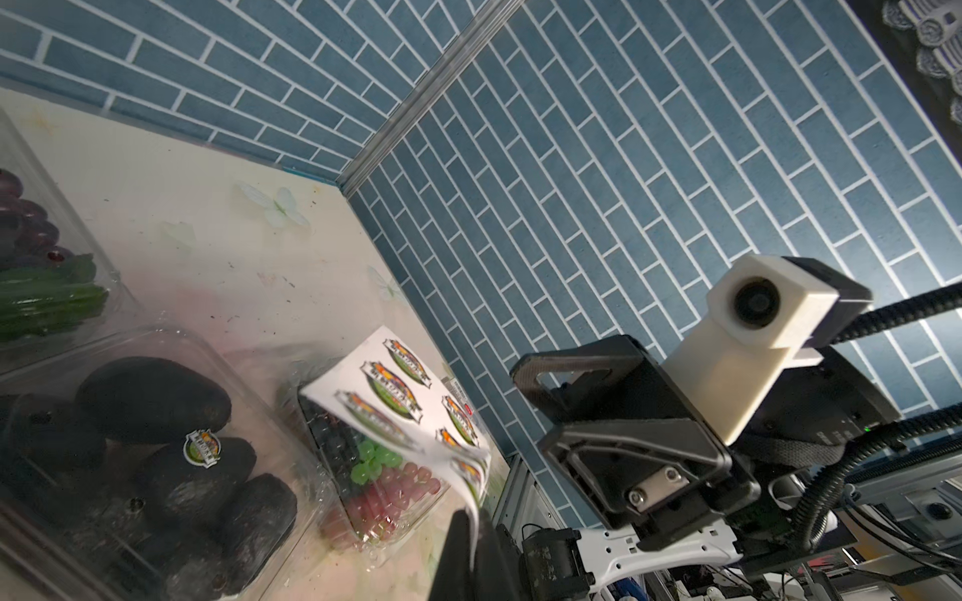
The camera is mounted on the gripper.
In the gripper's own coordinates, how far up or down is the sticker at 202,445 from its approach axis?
down by 8.2 centimeters
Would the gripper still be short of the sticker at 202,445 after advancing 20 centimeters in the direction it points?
no
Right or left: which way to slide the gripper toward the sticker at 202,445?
left
